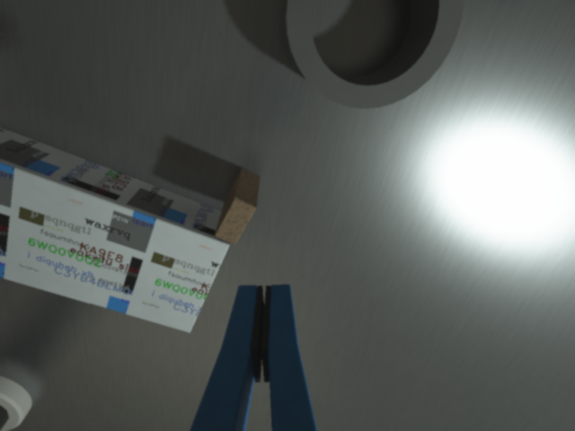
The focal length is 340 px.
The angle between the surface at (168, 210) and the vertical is 0 degrees.
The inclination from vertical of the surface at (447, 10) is 90 degrees.
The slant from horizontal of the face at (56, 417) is 0 degrees.
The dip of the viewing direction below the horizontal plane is 62 degrees.
